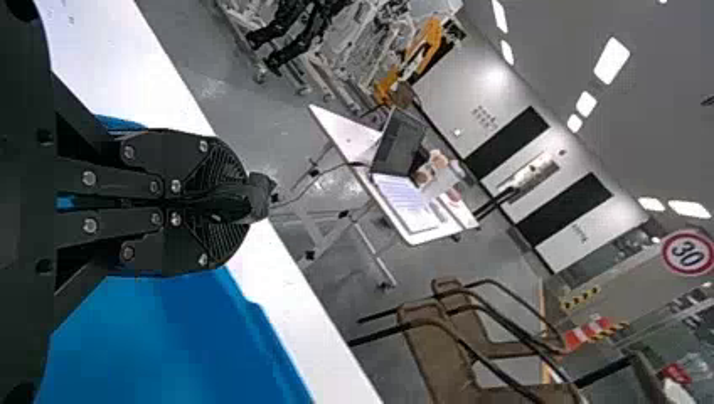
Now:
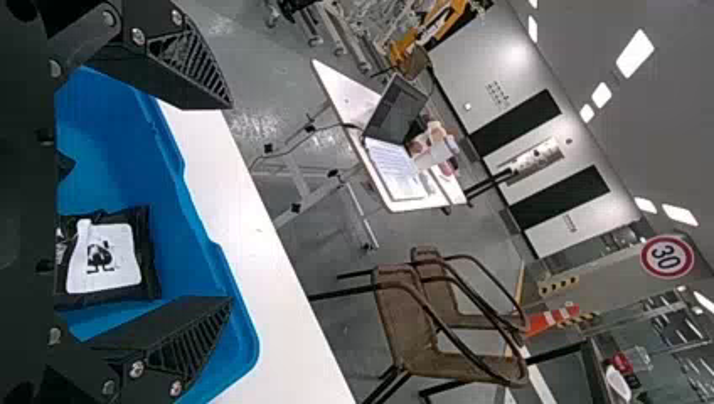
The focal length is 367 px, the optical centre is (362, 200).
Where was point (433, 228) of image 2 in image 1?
[446, 256]
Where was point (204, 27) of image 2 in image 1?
[198, 91]
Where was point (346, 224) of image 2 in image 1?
[359, 265]
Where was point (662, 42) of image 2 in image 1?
[636, 46]
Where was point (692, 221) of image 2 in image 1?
[704, 213]
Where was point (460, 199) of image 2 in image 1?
[472, 223]
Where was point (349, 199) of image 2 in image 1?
[359, 239]
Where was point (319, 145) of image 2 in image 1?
[321, 189]
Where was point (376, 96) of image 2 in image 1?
[374, 133]
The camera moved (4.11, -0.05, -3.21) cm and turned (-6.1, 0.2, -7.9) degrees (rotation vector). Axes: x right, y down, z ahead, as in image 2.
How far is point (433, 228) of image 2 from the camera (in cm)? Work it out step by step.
In image 1: (446, 256)
Lens distortion: small
Corrected for the turn = (446, 256) rotated by (6.1, -0.2, 7.9) degrees = (438, 227)
Parallax in x = 438 − 433 = 5 px, too small to triangulate
Depth ≈ 390.7 cm
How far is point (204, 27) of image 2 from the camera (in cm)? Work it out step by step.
In image 1: (198, 91)
Lens distortion: small
Corrected for the turn = (198, 91) rotated by (6.1, -0.2, 7.9) degrees = (210, 24)
Parallax in x = 210 − 204 = 6 px, too small to triangulate
Depth ≈ 222.3 cm
